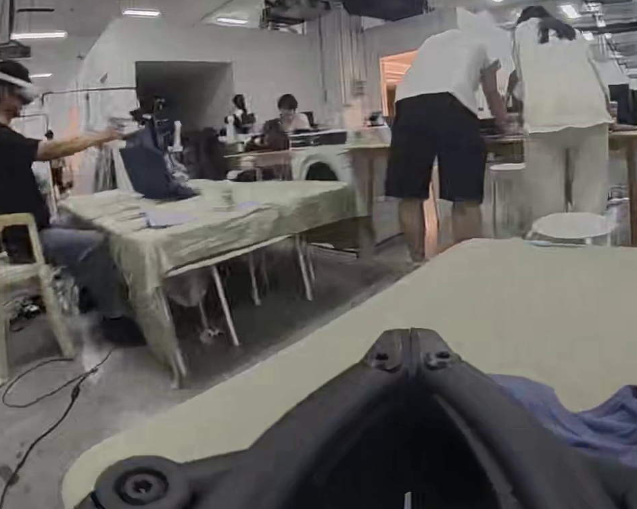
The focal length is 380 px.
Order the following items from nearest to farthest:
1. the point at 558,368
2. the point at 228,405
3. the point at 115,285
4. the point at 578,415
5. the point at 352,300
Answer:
the point at 578,415 < the point at 558,368 < the point at 228,405 < the point at 115,285 < the point at 352,300

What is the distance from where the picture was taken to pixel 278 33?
22.182 feet

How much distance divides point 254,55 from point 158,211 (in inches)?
239.11

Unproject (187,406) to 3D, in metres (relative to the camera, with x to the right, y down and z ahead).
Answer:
(-0.212, 0.244, 0.577)

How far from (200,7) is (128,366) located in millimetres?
7316

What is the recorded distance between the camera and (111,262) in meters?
1.540

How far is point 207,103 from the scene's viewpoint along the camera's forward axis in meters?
6.715

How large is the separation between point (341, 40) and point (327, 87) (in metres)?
1.016

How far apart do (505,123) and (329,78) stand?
20.734ft

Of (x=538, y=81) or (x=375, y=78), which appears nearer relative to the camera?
(x=538, y=81)

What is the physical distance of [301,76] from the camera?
714.6 centimetres

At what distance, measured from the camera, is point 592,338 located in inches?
20.54

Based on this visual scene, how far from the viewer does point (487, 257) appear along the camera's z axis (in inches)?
38.29

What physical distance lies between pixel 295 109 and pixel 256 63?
3567mm

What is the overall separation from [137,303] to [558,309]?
143.0cm

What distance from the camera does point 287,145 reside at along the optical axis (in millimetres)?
2894

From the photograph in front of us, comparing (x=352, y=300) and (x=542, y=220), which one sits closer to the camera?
(x=542, y=220)

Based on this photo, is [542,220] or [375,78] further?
[375,78]

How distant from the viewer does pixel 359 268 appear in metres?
2.328

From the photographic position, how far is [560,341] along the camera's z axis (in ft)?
1.789

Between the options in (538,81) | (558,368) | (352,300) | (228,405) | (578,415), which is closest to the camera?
(578,415)

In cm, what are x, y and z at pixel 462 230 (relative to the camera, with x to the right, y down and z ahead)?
(63.4, -9.6, 162.0)

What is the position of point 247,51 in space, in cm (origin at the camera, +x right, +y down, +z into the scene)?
(-146.6, -366.9, 646.4)
